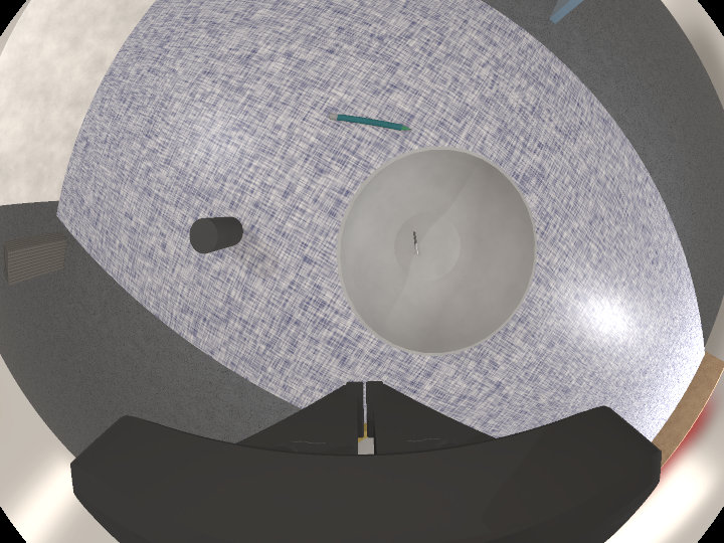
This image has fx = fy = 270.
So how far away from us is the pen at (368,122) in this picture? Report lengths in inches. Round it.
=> 10
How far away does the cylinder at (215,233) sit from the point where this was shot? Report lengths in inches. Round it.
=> 9
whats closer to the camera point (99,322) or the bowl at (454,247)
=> bowl at (454,247)
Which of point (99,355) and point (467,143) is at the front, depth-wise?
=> point (467,143)
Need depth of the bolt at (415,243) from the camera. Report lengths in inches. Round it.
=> 11
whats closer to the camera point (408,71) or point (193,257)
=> point (408,71)
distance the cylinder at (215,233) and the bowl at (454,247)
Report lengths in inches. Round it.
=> 10
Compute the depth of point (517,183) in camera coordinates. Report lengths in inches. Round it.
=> 11
